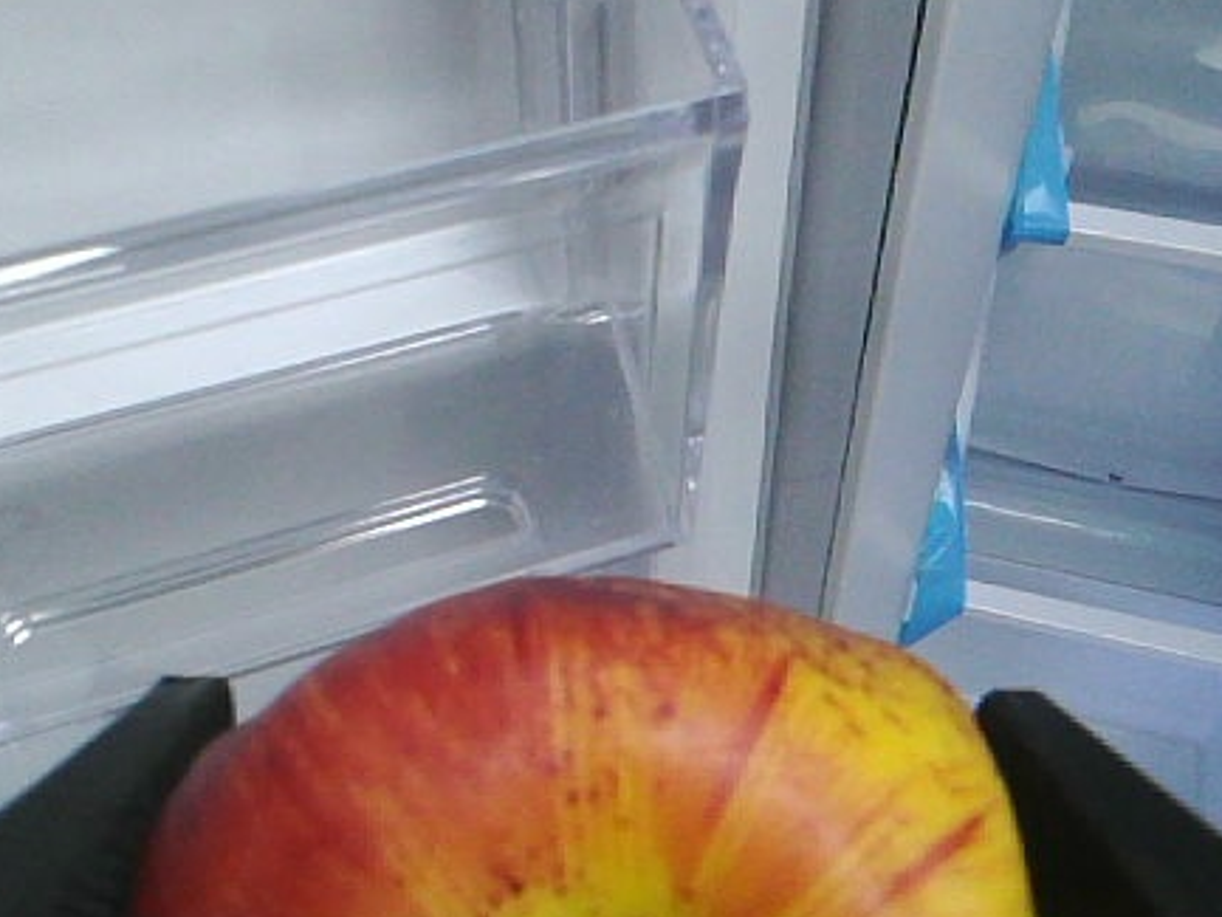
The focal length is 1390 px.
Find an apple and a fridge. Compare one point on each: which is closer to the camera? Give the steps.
Apple: pixel (596, 864), depth ≈ 9.0 cm
Fridge: pixel (277, 229), depth ≈ 22.6 cm
Comparison: 9.0 < 22.6
Answer: apple
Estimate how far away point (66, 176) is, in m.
0.226
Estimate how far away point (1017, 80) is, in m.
0.270
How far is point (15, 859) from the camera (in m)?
0.088
